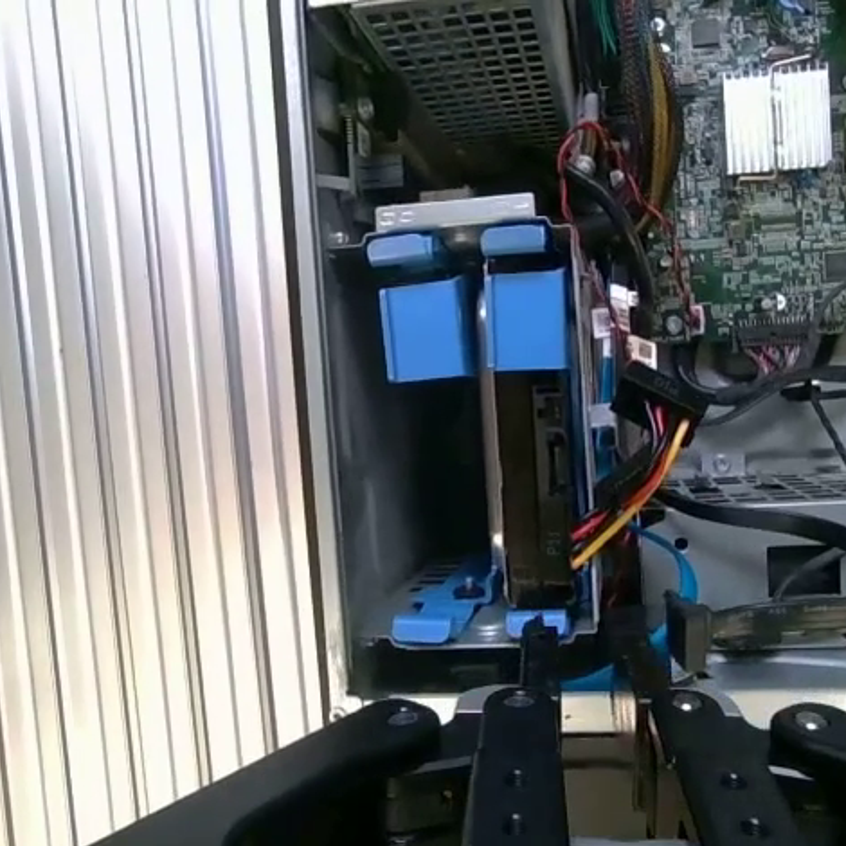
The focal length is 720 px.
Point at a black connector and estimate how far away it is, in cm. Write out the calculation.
Pixel: (645, 386)
Endpoints: (617, 383), (699, 421)
Span in the image = √((699 - 617)² + (421 - 383)²) = 90 px
True span ≈ 2.3 cm
Distance from the camera = focal length × true span / span in the image = 720 × 2.3 / 90 = 18.4 cm
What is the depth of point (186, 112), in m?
0.365
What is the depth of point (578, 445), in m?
0.199
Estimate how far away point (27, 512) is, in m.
0.388
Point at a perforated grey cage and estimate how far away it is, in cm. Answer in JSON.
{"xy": [485, 67], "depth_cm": 22.2}
